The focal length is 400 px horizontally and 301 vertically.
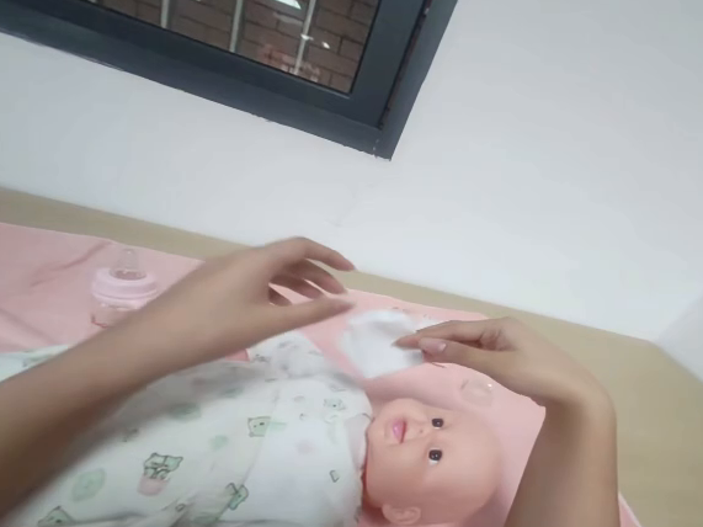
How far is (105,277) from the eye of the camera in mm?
405

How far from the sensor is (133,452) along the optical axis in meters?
0.24

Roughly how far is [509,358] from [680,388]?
666 millimetres

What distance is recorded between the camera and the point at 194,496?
225 mm

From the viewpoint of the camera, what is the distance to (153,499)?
22.6cm

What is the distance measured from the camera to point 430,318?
0.56 meters

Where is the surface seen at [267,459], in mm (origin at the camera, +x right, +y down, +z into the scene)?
(-52, 161, 240)

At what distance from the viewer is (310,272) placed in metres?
0.28

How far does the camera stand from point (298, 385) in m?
0.31

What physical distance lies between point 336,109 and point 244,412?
0.65 m

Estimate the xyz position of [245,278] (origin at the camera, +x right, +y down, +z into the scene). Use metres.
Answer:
(-0.050, 0.012, 0.215)

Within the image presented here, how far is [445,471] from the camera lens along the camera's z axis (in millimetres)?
239

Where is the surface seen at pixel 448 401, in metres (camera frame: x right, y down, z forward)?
(0.120, 0.234, 0.471)

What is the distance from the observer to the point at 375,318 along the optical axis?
0.935 feet
